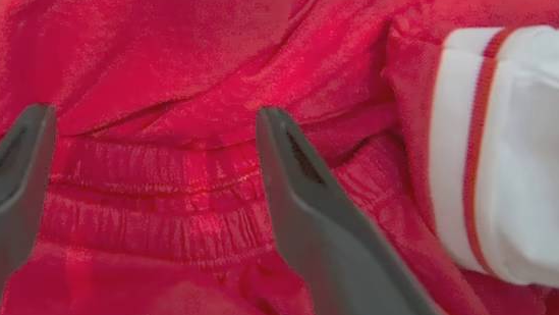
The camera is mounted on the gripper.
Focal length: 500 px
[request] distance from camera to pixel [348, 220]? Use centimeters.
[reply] About 8.5 cm
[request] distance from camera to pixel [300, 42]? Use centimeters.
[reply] About 16.5 cm
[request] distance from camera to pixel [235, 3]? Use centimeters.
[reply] About 14.2 cm
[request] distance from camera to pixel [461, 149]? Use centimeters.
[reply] About 16.1 cm
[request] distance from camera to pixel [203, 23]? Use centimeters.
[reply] About 14.1 cm
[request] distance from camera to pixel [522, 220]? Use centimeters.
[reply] About 16.0 cm
